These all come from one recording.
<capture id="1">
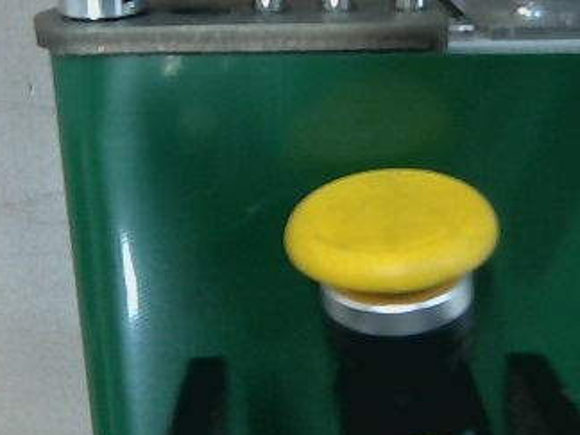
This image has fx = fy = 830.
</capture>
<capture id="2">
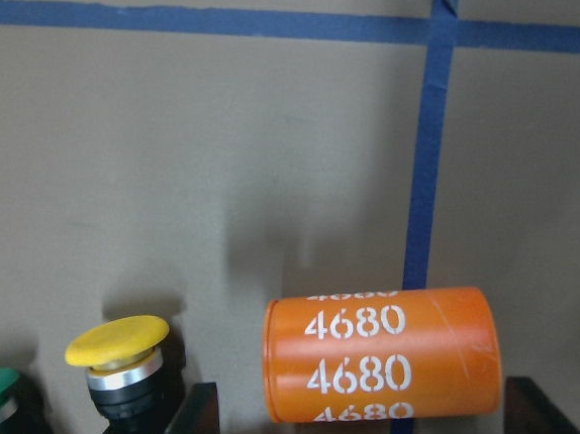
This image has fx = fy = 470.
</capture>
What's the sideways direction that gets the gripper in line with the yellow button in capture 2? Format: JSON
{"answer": "left"}
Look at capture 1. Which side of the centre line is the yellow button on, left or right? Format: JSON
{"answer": "right"}
